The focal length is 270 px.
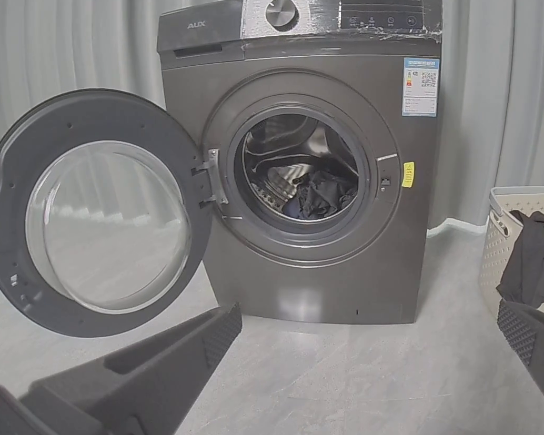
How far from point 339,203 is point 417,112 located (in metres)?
0.342

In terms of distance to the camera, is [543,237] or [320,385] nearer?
[543,237]

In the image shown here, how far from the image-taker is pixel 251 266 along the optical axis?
2.450 ft

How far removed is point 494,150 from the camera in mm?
812

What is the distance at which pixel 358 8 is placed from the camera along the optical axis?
1.209 feet

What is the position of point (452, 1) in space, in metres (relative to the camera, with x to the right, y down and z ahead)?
(0.572, -0.743, 0.603)

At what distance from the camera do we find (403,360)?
0.627 metres

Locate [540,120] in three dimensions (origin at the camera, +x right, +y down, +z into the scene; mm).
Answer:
(1074, -371, 702)

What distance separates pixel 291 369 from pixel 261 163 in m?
0.615

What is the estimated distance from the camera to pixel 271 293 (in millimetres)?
778

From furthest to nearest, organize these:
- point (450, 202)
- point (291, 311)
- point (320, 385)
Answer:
point (450, 202)
point (291, 311)
point (320, 385)

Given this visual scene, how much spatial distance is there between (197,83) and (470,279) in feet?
3.322

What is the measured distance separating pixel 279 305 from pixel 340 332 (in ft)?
0.623

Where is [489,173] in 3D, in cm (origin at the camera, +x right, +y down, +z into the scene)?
(87.7, -15.6, 86.6)

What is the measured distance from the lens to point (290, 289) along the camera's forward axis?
2.446 feet

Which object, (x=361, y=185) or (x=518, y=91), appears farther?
(x=518, y=91)

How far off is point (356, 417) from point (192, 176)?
635mm

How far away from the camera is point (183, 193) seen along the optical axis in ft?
1.915

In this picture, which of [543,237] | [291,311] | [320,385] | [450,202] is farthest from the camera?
[450,202]

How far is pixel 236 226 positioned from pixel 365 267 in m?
0.332

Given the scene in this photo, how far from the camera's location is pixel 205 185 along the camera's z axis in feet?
2.014

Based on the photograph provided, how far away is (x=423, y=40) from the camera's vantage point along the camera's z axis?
13.96 inches

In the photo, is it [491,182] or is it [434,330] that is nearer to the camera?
[434,330]
